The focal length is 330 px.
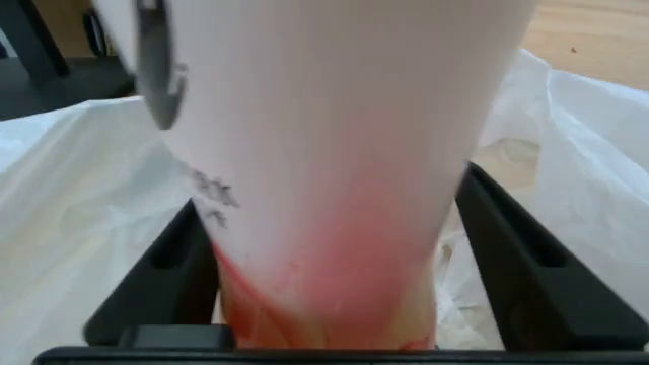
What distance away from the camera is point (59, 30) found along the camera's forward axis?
17.06 inches

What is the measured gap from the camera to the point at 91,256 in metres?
0.13

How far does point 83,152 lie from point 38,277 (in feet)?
0.15

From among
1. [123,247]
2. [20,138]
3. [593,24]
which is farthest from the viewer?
[593,24]

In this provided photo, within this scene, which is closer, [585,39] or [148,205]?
[148,205]

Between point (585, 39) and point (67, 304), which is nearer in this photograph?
point (67, 304)

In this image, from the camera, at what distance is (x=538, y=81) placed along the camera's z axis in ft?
0.46

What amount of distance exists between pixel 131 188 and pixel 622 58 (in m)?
0.40

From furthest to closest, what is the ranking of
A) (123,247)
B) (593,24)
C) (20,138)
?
(593,24), (123,247), (20,138)

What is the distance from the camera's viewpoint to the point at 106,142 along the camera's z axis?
11.8 cm

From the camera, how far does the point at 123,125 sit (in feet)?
0.39

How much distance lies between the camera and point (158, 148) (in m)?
0.13

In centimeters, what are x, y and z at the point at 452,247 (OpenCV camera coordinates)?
(5.4, 2.8, 13.8)

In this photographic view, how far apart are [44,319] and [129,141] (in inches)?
2.65

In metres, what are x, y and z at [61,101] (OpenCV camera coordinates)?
(-0.263, -0.080, 0.330)

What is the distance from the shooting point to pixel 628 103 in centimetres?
12.9

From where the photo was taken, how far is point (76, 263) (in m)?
0.12

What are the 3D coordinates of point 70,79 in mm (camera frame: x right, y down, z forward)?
(-290, -116, 376)

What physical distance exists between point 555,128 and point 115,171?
171mm

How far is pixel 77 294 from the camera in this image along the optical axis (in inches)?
4.78

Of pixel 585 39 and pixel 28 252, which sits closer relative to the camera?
pixel 28 252

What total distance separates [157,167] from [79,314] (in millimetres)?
61

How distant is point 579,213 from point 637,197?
1.9 cm
